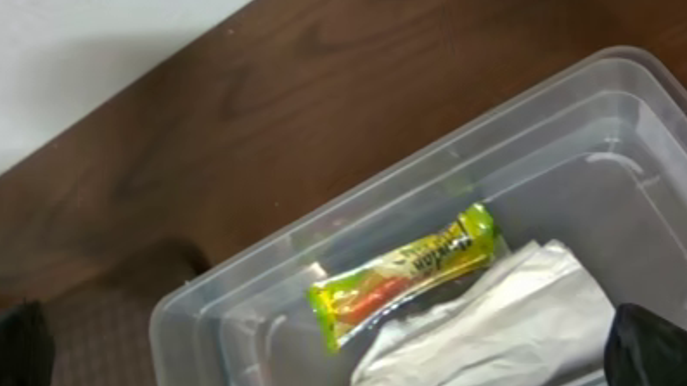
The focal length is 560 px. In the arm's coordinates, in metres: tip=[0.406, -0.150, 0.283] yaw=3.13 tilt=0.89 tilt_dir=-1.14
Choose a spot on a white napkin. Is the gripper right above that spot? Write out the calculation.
White napkin: pixel (455, 359)
Where the gripper would land: (539, 354)
Error right in the image ≈ -0.047 m
Error up in the image ≈ -0.003 m
Image right, in the arm's axes = (cos(yaw), sin(yaw)) = (cos(3.13), sin(3.13)) = (-1.000, 0.012)
Image up, in the arm's axes = (-sin(yaw), cos(yaw)) = (-0.012, -1.000)
Move = error right × image right + error up × image up = -0.047 × (-1.000, 0.012) + (-0.003) × (-0.012, -1.000) = (0.047, 0.002) m
Goal = tip + move = (0.406, -0.150) + (0.047, 0.002) = (0.453, -0.148) m
Length of the move = √(0.047² + 0.002²) = 0.047 m
Lined up (within 0.02 m)? 0.047 ≥ 0.02, so no
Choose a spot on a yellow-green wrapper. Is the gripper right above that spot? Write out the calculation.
Yellow-green wrapper: pixel (364, 293)
Where the gripper would land: (539, 354)
Error right in the image ≈ -0.102 m
Error up in the image ≈ 0.037 m
Image right, in the arm's axes = (cos(yaw), sin(yaw)) = (cos(3.13), sin(3.13)) = (-1.000, 0.012)
Image up, in the arm's axes = (-sin(yaw), cos(yaw)) = (-0.012, -1.000)
Move = error right × image right + error up × image up = -0.102 × (-1.000, 0.012) + 0.037 × (-0.012, -1.000) = (0.102, -0.038) m
Goal = tip + move = (0.406, -0.150) + (0.102, -0.038) = (0.508, -0.188) m
Length of the move = √(0.102² + (-0.038)²) = 0.109 m
Lined up (within 0.02 m)? 0.109 ≥ 0.02, so no
